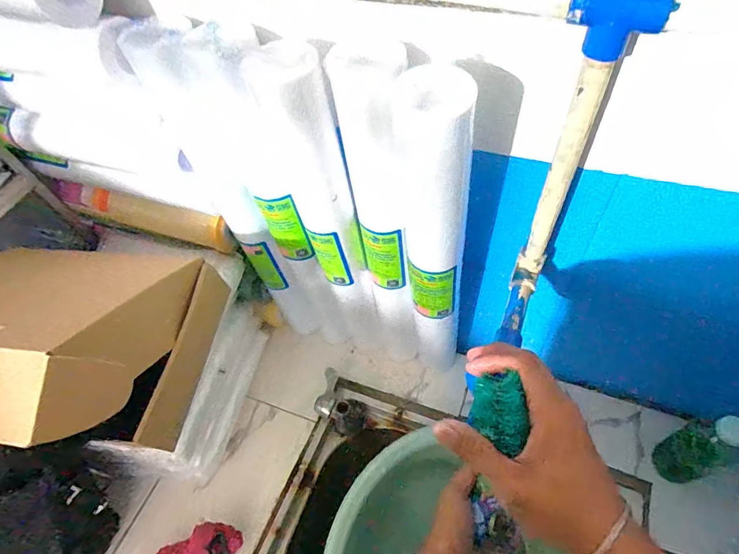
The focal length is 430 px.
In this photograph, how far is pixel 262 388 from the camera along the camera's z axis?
0.731m

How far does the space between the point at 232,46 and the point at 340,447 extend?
0.560 m

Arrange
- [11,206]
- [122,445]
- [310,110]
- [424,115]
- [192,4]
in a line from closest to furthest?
[424,115] → [310,110] → [192,4] → [122,445] → [11,206]

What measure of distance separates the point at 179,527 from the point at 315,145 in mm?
567

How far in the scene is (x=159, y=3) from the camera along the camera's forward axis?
401mm

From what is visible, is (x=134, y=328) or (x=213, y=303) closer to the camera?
(x=134, y=328)

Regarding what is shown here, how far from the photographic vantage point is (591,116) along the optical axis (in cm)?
30.2

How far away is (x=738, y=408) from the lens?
0.484 metres

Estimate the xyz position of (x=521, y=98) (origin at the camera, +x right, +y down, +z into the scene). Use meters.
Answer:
(0.123, -0.145, 0.340)

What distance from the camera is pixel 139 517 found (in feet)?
2.125

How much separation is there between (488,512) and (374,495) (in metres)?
0.171

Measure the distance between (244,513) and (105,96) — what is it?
21.73 inches

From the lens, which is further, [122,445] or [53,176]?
[53,176]

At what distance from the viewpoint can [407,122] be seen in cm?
30.1

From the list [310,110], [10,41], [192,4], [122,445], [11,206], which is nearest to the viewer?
[310,110]

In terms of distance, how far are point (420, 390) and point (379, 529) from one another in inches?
8.76

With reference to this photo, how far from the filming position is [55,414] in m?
0.363

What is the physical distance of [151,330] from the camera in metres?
0.453

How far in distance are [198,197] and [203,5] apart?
22.6cm

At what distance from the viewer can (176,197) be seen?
56.3 centimetres

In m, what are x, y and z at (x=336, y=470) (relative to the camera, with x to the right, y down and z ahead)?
(-0.048, 0.296, 0.667)

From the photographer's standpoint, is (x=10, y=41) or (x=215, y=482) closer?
(x=10, y=41)

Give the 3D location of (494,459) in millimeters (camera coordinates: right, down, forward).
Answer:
(88, 127, 294)
